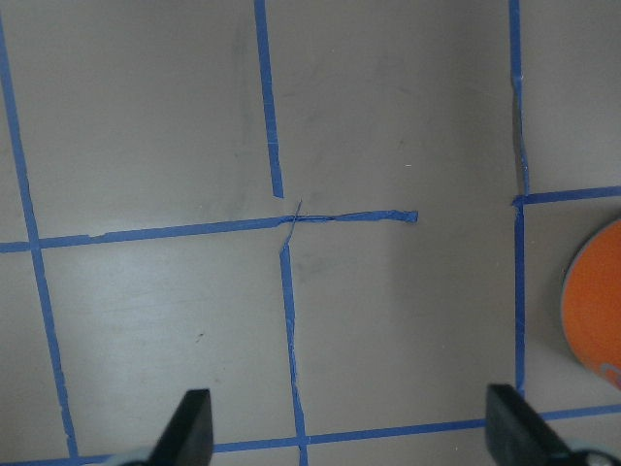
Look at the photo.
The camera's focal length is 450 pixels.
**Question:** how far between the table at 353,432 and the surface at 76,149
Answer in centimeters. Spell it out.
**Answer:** forty centimetres

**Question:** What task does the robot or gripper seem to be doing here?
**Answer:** It may be getting ready to reach for an object on the taped surface, but the exact task isn't clear.

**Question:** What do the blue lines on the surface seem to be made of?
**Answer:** They seem to be made of strips of adhesive tape.

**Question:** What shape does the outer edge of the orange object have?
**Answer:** Rounded, like part of a circle

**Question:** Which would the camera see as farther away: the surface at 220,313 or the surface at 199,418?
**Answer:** the surface at 220,313

